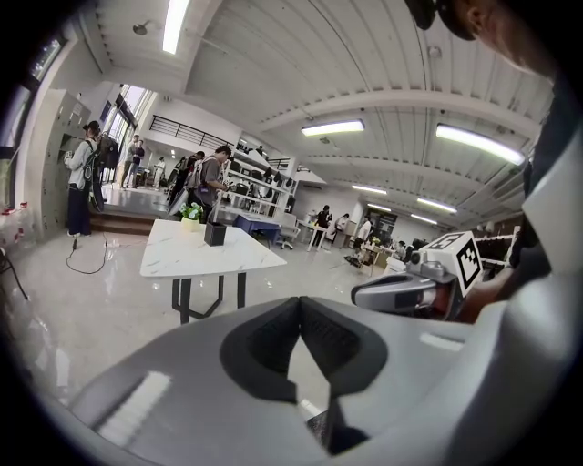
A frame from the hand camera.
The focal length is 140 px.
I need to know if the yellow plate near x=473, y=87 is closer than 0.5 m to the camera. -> not found
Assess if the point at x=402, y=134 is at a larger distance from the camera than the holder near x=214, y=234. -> yep
